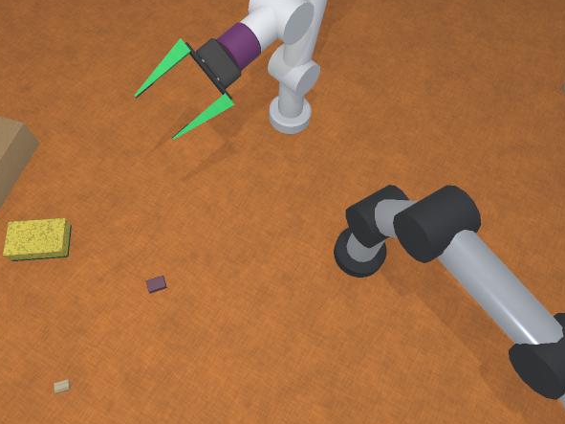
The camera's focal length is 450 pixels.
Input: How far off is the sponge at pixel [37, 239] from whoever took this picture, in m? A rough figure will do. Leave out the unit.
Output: 0.85
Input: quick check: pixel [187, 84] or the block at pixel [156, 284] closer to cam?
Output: block at pixel [156, 284]
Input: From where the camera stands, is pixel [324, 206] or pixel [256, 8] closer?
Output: pixel [256, 8]
